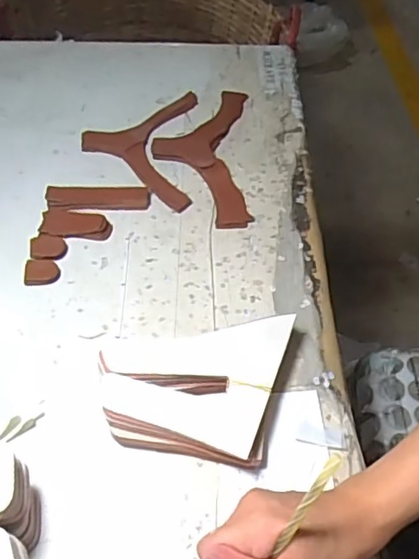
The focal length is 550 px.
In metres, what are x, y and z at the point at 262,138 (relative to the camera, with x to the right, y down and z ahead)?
(0.075, -0.198, 0.781)

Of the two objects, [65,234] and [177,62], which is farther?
[177,62]

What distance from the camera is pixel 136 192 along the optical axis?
686mm

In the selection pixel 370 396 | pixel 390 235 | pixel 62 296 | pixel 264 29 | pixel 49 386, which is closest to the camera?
pixel 49 386

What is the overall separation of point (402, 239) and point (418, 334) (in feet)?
1.247

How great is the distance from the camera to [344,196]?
201.6cm

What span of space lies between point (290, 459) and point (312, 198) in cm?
34.5

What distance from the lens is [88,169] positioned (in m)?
0.738

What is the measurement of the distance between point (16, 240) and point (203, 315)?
0.248 m

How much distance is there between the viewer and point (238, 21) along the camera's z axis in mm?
1682

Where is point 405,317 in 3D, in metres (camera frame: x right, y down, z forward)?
(0.587, 0.115, 1.658)

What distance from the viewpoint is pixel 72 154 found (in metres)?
0.753

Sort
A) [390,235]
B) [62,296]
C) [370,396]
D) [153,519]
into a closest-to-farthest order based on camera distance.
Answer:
[153,519], [62,296], [370,396], [390,235]

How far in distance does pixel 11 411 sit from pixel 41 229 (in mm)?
230

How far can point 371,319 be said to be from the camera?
5.415 feet

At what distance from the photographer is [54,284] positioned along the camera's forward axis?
60.9 cm

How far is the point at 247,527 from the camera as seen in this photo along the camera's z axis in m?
0.387

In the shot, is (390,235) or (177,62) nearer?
(177,62)

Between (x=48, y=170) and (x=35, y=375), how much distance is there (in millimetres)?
309

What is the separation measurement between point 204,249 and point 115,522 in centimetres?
31.3

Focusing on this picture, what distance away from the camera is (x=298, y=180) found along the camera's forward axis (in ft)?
2.381

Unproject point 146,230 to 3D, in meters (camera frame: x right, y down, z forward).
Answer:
(-0.076, -0.058, 0.664)

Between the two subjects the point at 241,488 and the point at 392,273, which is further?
the point at 392,273
